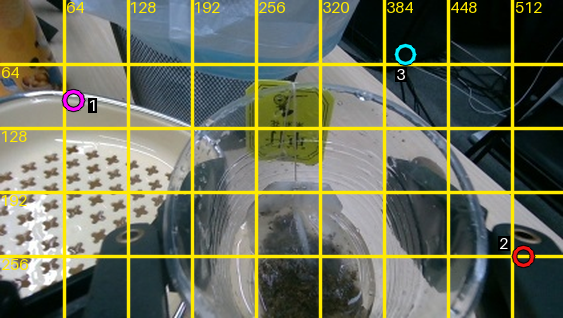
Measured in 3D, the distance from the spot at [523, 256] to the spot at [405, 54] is 1943 millimetres.
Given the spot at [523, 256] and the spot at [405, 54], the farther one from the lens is the spot at [405, 54].
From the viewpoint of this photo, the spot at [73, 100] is 169 millimetres away.
